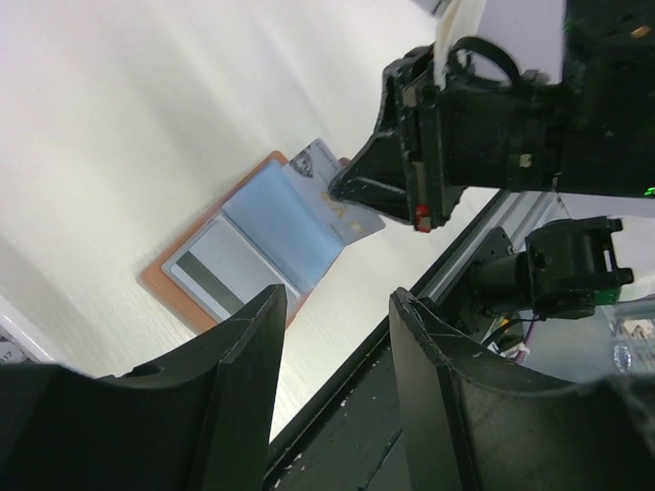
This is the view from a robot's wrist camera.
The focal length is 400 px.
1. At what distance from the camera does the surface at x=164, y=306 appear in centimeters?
Roughly 26.2cm from the viewpoint.
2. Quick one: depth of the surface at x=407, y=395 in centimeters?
Somewhere near 11.0cm.
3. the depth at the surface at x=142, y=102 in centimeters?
The depth is 28.7cm.
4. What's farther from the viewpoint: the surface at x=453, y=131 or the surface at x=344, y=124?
The surface at x=344, y=124, by depth.
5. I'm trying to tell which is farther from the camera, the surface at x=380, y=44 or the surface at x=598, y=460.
The more distant is the surface at x=380, y=44.
